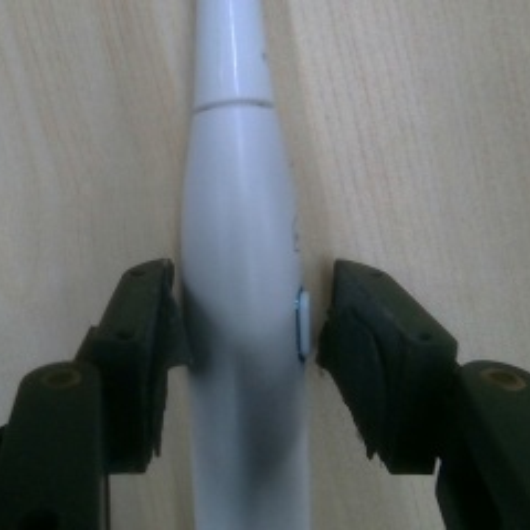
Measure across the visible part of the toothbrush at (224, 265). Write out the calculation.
Physical span ≈ 2.2 cm
Edge pixels: (181, 268), (298, 262)
Span in the image = √((298 − 181)² + (268 − 262)²) = 117 px
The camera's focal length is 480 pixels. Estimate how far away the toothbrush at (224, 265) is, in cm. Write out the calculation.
Distance = focal length × physical span ÷ span in the image = 480 × 2.2 ÷ 117 = 9.0 cm
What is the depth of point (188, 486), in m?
0.12
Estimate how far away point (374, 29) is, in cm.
10.3
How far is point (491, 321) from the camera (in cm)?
11.2
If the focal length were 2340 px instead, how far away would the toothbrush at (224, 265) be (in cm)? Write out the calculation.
Distance = focal length × physical span ÷ span in the image = 2340 × 2.2 ÷ 117 = 44.0 cm
